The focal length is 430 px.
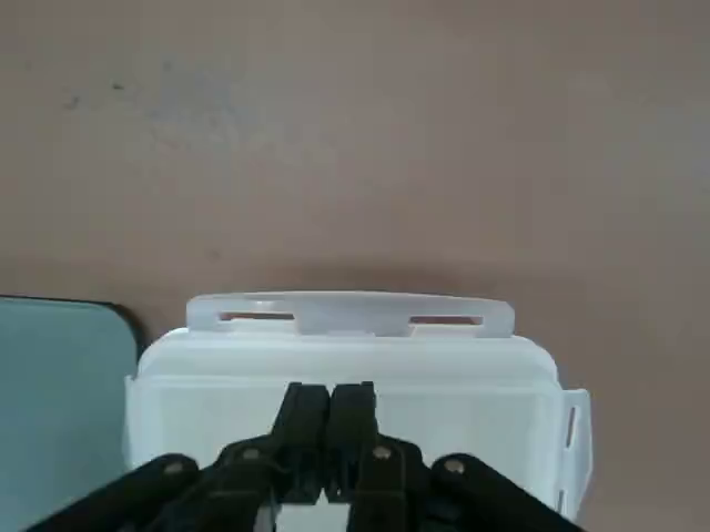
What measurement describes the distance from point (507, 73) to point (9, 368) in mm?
437

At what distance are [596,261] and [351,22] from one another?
258mm

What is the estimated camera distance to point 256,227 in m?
0.323

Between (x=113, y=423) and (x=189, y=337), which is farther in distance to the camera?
(x=113, y=423)

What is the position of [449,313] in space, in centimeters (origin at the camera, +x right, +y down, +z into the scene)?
(4.5, 2.1, 21.3)

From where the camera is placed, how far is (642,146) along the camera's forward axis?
322 millimetres

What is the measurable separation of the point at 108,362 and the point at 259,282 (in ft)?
0.433

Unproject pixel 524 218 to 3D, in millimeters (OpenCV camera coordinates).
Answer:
(127, -40, 328)

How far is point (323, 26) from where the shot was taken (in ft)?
0.995

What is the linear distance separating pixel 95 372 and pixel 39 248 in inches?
4.07

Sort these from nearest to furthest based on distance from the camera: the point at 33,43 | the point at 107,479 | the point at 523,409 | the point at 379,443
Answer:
1. the point at 379,443
2. the point at 523,409
3. the point at 33,43
4. the point at 107,479

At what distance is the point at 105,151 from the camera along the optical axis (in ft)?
1.024

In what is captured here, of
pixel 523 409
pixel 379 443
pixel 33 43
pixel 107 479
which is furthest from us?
pixel 107 479

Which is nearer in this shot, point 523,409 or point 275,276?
point 523,409

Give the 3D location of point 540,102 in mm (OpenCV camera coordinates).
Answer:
(135, -125, 315)

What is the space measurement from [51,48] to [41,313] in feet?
0.630

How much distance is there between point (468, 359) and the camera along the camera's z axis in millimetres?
202

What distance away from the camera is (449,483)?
9.2 centimetres

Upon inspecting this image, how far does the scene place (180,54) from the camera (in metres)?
0.304

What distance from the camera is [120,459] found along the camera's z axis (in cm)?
34.2

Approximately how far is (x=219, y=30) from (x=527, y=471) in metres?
0.340

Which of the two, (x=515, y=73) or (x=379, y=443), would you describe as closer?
(x=379, y=443)

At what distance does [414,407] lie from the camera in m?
0.207
